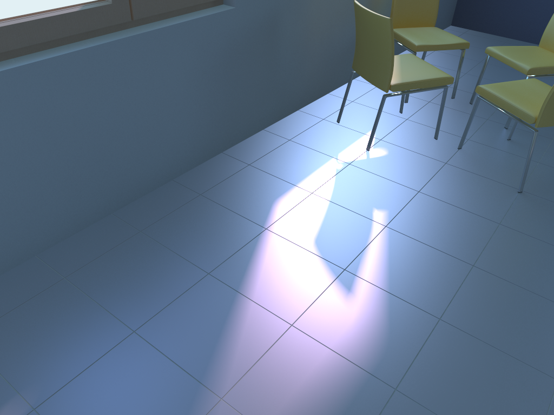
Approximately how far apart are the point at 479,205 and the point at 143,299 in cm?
157

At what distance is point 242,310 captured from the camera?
5.50ft

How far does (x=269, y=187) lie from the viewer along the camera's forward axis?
2.30m

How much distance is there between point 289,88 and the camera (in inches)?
111

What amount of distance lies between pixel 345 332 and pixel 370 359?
125 mm

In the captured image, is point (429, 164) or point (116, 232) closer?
point (116, 232)

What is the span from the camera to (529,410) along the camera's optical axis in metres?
1.42

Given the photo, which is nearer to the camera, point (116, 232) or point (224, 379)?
point (224, 379)

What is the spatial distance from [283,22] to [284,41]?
0.11m

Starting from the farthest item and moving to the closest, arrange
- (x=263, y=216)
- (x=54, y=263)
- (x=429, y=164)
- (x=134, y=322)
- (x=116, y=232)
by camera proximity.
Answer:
(x=429, y=164) > (x=263, y=216) > (x=116, y=232) > (x=54, y=263) > (x=134, y=322)

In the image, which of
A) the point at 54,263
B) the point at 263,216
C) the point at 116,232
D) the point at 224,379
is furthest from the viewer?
the point at 263,216

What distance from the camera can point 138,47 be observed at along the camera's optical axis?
1853 mm

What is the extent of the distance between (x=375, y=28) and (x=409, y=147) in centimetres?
69

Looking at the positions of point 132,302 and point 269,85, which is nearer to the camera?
point 132,302

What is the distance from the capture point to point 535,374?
1520mm

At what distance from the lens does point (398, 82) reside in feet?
8.07

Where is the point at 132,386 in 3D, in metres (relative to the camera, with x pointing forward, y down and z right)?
(1.42, 0.53, -0.43)

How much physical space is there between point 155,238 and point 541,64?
7.81ft

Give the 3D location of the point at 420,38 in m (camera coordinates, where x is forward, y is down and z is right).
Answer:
(3.06, -1.08, 0.91)

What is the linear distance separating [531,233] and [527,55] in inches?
53.7

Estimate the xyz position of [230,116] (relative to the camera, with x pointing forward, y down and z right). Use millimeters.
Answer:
(2482, -469, -242)

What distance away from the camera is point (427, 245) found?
2.01 meters

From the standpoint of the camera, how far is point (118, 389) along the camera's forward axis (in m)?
1.41
